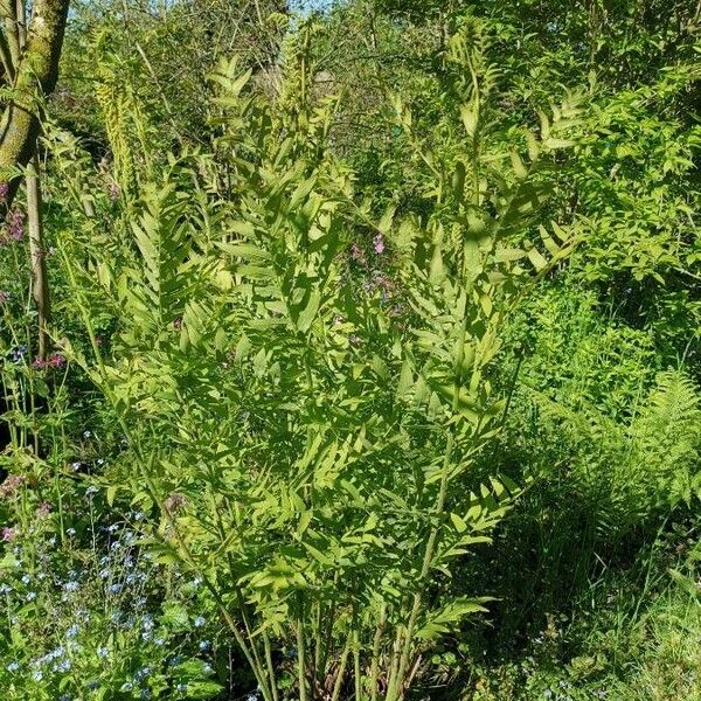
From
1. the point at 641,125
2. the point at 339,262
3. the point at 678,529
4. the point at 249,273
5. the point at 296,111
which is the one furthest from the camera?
the point at 641,125

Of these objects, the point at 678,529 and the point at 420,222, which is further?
the point at 678,529

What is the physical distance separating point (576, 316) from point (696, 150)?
1.19 metres

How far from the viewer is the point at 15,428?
346 centimetres

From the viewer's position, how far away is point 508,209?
1500mm

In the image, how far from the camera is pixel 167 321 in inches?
71.3

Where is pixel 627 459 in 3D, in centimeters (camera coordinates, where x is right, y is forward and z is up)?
(114, 341, -45)

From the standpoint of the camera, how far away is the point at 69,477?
3.37m

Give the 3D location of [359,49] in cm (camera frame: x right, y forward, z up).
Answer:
(8, 733, 266)

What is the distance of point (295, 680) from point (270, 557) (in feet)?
2.90

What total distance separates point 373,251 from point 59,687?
3.37m

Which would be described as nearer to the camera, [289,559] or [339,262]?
[289,559]

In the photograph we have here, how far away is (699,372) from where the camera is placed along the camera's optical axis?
4539 millimetres

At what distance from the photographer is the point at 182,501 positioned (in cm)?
264

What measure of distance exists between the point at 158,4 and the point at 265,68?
3.32 feet

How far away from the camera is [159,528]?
2.68m

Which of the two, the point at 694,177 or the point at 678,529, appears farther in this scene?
the point at 694,177

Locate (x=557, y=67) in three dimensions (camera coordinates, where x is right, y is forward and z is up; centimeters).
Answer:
(118, 473, 162)

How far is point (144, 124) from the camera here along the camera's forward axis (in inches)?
81.0

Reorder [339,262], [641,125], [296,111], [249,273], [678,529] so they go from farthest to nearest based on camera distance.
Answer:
1. [641,125]
2. [678,529]
3. [339,262]
4. [296,111]
5. [249,273]

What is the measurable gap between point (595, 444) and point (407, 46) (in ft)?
17.1

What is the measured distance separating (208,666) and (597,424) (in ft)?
6.51

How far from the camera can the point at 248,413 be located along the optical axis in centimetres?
201
